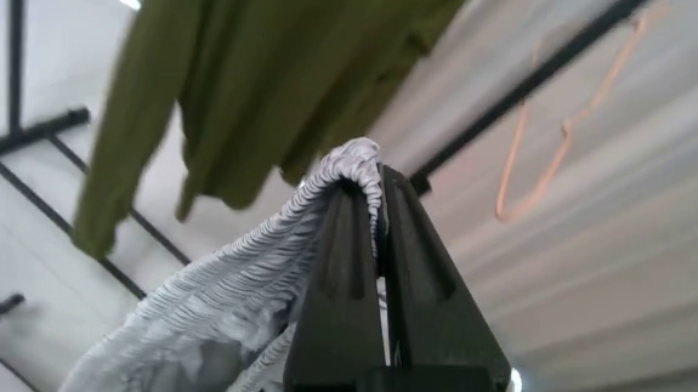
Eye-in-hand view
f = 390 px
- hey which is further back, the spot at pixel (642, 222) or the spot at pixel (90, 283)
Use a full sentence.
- Of the pair the spot at pixel (642, 222) and the spot at pixel (90, 283), the one farther out is the spot at pixel (642, 222).
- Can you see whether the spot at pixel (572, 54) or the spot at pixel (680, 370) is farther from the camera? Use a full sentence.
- Measured from the camera, the farther of the spot at pixel (572, 54) and the spot at pixel (680, 370) is the spot at pixel (680, 370).
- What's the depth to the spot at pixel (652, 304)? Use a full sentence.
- From the lens, the spot at pixel (652, 304) is about 114.4 centimeters away.
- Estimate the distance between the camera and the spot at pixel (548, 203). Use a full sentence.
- Seen from the camera, the spot at pixel (548, 203) lies at a depth of 115.5 centimeters.
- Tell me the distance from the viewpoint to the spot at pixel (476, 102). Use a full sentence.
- The spot at pixel (476, 102) appears at a camera distance of 110.0 centimeters.
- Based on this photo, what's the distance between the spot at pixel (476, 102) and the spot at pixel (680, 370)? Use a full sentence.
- The actual distance between the spot at pixel (476, 102) and the spot at pixel (680, 370) is close to 99.3 centimeters.
